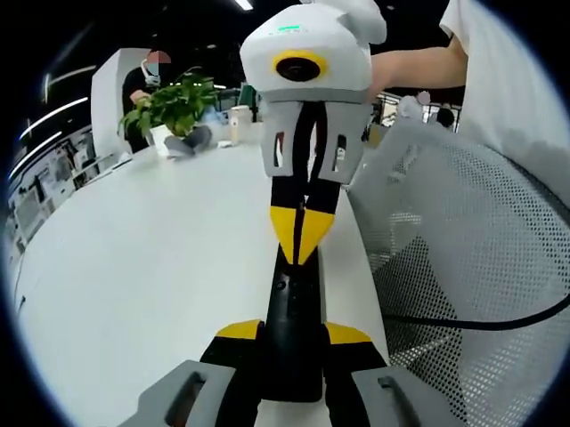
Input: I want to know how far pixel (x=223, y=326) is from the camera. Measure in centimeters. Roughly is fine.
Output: 13 cm
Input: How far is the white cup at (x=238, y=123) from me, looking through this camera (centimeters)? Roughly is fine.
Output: 53 cm
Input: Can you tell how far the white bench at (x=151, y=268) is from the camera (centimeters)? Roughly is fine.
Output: 16 cm
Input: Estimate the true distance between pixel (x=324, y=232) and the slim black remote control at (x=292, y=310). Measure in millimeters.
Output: 65 mm
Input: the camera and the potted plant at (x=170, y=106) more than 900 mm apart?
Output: No
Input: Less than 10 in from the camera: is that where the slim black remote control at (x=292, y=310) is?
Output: Yes
